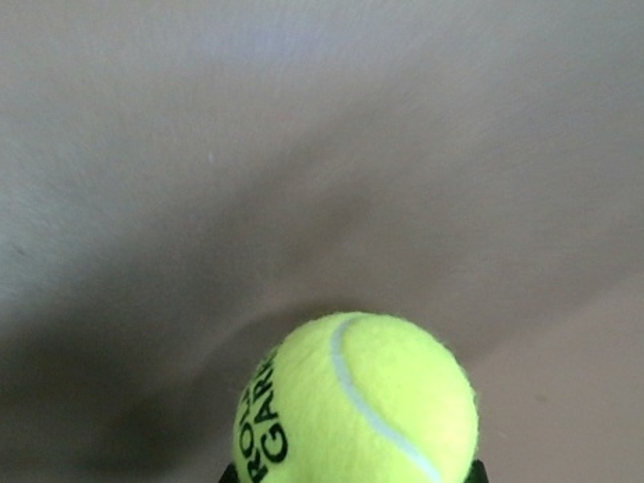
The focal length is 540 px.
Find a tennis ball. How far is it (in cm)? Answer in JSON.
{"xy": [355, 426], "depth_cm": 13.4}
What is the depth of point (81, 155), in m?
0.158
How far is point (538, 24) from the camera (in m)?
0.165
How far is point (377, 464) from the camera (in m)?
0.131
